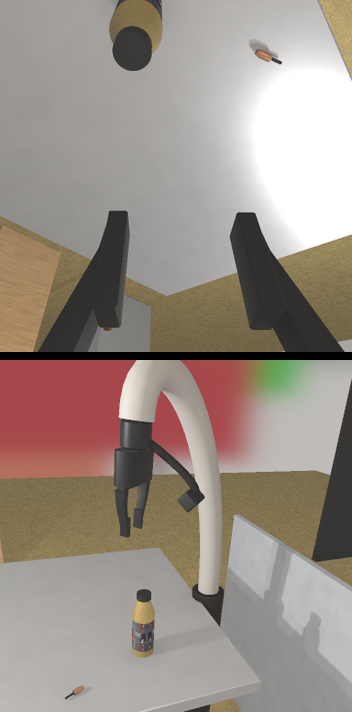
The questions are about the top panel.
> With respect to the gripper, is the plug at column 266, row 56 located on the left or on the right?
right
> Find the left/right offset of the bottle at column 136, row 24 relative to the tips of the gripper. [cm]
2.7 centimetres to the left
> How far does the hand have to reach forward to get level with the plug at column 266, row 56? [cm]
~28.1 centimetres
> For this image, determine the depth of the bottle at column 136, row 24. [cm]
~21.5 centimetres
